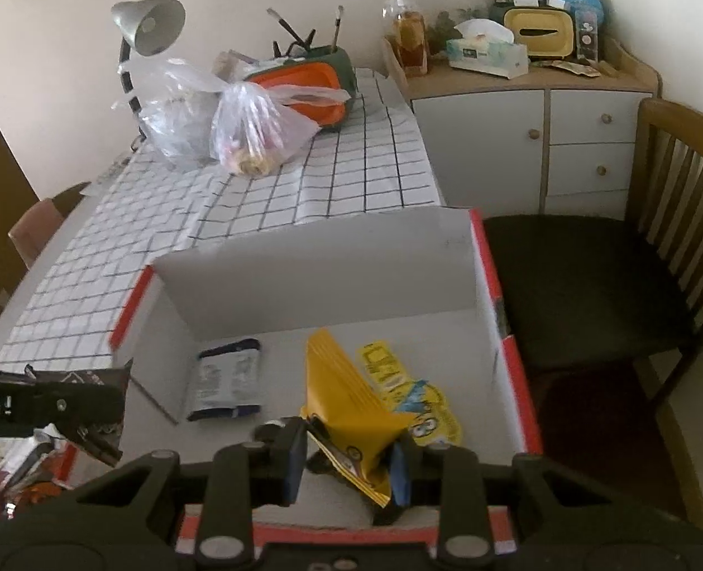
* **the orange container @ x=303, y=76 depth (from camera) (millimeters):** 628
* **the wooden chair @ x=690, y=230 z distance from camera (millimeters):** 654
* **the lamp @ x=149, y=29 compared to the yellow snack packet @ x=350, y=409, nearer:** yellow snack packet
